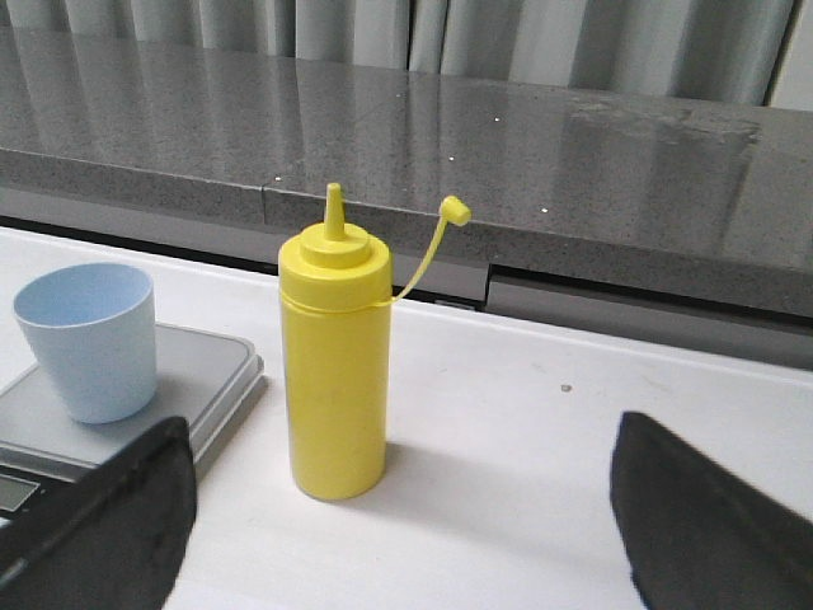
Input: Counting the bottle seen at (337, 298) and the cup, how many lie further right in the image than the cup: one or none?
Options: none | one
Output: one
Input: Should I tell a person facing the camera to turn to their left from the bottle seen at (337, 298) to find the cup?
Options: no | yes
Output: no
